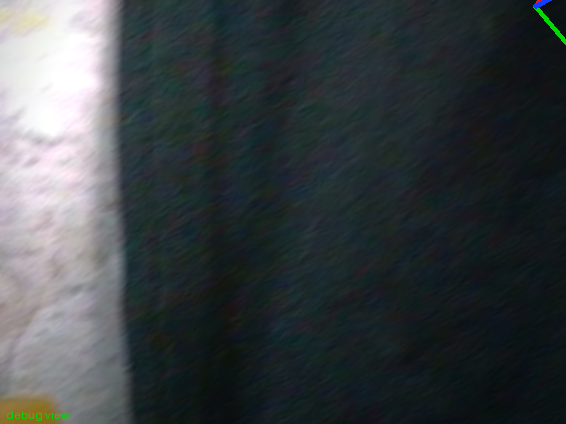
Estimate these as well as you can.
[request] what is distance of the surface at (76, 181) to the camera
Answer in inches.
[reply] approx. 4.4 inches
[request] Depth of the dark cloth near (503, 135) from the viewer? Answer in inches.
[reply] approx. 4.7 inches
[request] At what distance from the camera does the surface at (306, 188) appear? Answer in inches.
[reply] approx. 4.6 inches
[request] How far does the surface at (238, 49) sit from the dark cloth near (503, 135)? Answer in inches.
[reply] approx. 1.7 inches
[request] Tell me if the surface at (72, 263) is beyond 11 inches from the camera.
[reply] no
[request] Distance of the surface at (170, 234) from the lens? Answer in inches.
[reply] approx. 4.4 inches
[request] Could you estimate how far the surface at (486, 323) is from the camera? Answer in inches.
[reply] approx. 4.7 inches
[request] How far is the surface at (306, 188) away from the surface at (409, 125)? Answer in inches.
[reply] approx. 0.7 inches
